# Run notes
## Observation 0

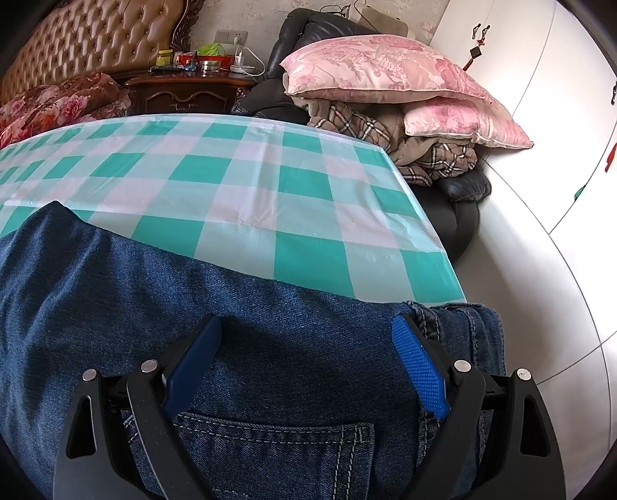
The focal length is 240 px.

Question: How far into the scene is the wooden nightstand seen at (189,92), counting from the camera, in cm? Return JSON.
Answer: {"answer_cm": 68.2}

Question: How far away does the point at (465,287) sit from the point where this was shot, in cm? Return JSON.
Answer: {"answer_cm": 78.5}

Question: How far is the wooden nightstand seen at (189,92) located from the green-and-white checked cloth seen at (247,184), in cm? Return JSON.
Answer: {"answer_cm": 85.5}

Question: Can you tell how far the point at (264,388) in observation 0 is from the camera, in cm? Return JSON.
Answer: {"answer_cm": 9.1}

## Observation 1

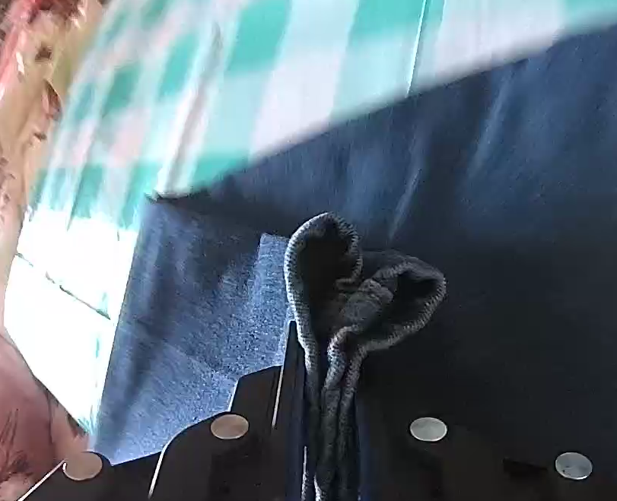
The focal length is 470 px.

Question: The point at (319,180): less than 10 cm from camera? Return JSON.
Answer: {"answer": false}

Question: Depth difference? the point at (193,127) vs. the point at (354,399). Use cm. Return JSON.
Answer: {"answer_cm": 22.0}

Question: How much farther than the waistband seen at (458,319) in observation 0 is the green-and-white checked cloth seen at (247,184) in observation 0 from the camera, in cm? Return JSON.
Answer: {"answer_cm": 9.9}

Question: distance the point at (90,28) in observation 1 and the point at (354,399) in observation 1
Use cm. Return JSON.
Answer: {"answer_cm": 80.7}

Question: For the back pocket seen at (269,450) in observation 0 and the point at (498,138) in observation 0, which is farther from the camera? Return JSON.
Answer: {"answer": "point at (498,138) in observation 0"}

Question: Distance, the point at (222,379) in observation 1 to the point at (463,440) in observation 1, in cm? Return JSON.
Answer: {"answer_cm": 13.5}

